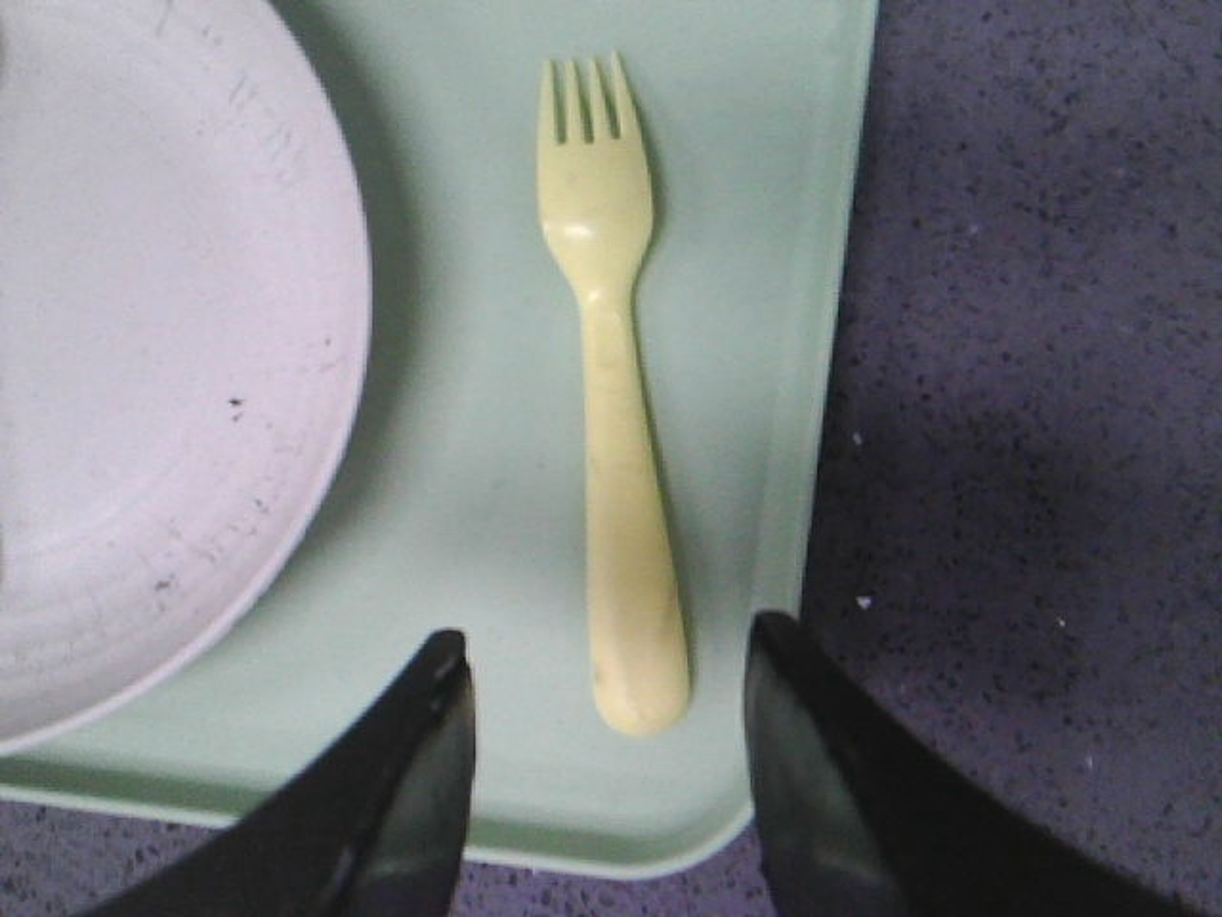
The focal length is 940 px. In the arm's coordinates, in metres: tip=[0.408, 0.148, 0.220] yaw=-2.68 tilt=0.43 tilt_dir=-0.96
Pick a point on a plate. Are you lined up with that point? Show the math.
Plate: at (184, 256)
Where the gripper would land: (654, 604)
Gap right in the picture ≈ -0.107 m
Gap up in the picture ≈ 0.082 m
Picture right, in the arm's axes = (cos(yaw), sin(yaw)) = (cos(-2.68), sin(-2.68)) = (-0.895, -0.445)
Picture up, in the arm's axes = (-sin(yaw), cos(yaw)) = (0.445, -0.895)
Move = gap right × picture right + gap up × picture up = -0.107 × (-0.895, -0.445) + 0.082 × (0.445, -0.895) = (0.132, -0.026) m
New position = tip + move = (0.408, 0.148) + (0.132, -0.026) = (0.540, 0.122) m
Length of the move = √(0.132² + (-0.026)²) = 0.135 m
Lined up (within 0.02 m)? 0.135 ≥ 0.02, so no
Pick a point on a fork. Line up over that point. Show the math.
Fork: at (596, 195)
Where the gripper would land: (654, 604)
Gap right in the picture ≈ -0.010 m
Gap up in the picture ≈ 0.093 m
Picture right, in the arm's axes = (cos(yaw), sin(yaw)) = (cos(-2.68), sin(-2.68)) = (-0.895, -0.445)
Picture up, in the arm's axes = (-sin(yaw), cos(yaw)) = (0.445, -0.895)
Move = gap right × picture right + gap up × picture up = -0.010 × (-0.895, -0.445) + 0.093 × (0.445, -0.895) = (0.050, -0.079) m
New position = tip + move = (0.408, 0.148) + (0.050, -0.079) = (0.458, 0.069) m
Length of the move = √(0.050² + (-0.079)²) = 0.093 m
Lined up before the move (within 0.02 m)? 0.093 ≥ 0.02, so no
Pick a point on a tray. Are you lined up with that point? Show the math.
Tray: at (447, 526)
Where the gripper would land: (654, 604)
Gap right in the picture ≈ -0.048 m
Gap up in the picture ≈ 0.018 m
Picture right, in the arm's axes = (cos(yaw), sin(yaw)) = (cos(-2.68), sin(-2.68)) = (-0.895, -0.445)
Picture up, in the arm's axes = (-sin(yaw), cos(yaw)) = (0.445, -0.895)
Move = gap right × picture right + gap up × picture up = -0.048 × (-0.895, -0.445) + 0.018 × (0.445, -0.895) = (0.051, 0.005) m
New position = tip + move = (0.408, 0.148) + (0.051, 0.005) = (0.459, 0.153) m
Length of the move = √(0.051² + 0.005²) = 0.051 m
Lined up (within 0.02 m)? 0.051 ≥ 0.02, so no
